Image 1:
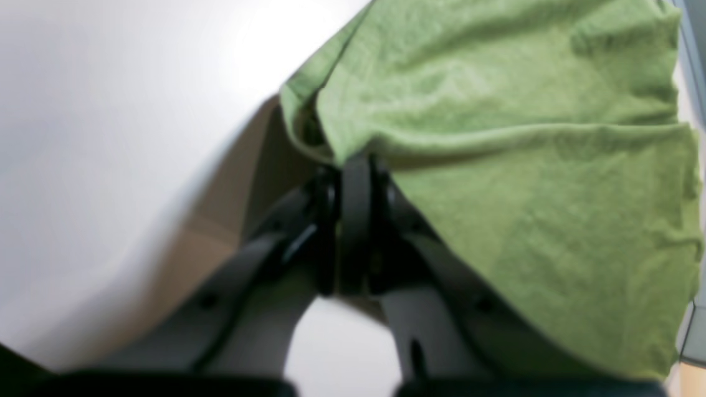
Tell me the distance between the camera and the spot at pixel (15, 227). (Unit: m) 0.117 m
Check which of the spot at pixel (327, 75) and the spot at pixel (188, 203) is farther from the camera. the spot at pixel (327, 75)
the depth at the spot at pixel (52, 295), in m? 0.123 m
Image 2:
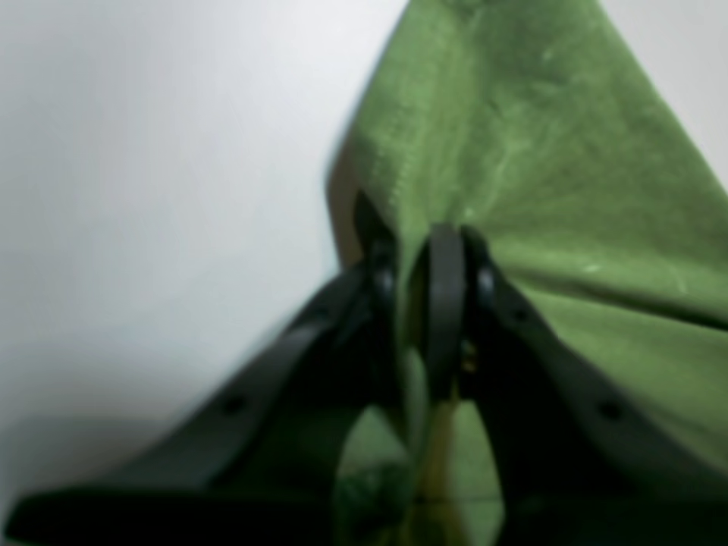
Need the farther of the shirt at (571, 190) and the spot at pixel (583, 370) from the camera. the shirt at (571, 190)
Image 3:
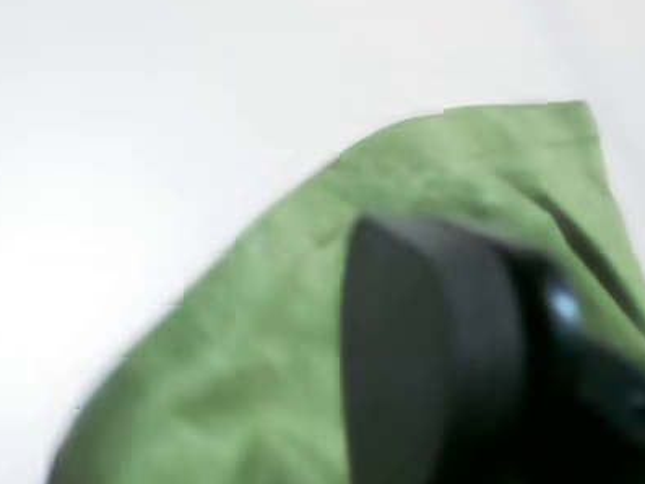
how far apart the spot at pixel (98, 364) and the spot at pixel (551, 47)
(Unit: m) 0.223 m
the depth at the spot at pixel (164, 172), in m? 0.237 m
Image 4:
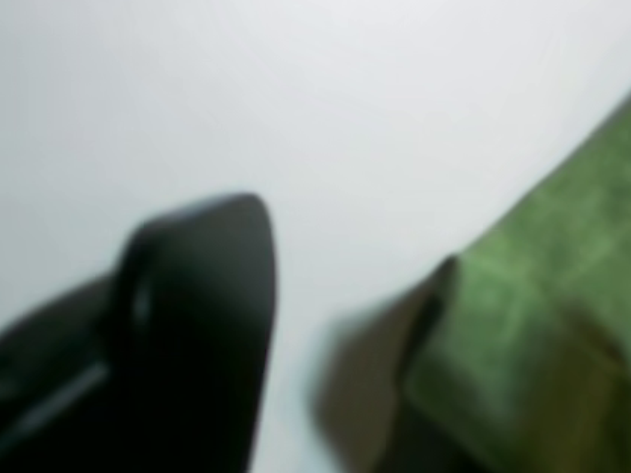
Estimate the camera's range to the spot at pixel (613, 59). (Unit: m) 0.150 m
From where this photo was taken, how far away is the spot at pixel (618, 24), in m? 0.150 m
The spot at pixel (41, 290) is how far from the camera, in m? 0.133 m
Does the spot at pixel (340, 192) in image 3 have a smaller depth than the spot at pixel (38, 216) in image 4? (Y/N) N
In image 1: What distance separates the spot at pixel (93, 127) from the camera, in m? 0.130 m
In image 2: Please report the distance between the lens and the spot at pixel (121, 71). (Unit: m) 0.105 m
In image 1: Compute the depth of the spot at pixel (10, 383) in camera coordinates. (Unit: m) 0.115 m
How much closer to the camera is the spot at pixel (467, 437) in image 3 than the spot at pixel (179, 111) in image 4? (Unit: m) 0.054 m
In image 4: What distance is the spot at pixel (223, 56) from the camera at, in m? 0.137 m
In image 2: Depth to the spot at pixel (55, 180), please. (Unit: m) 0.106 m
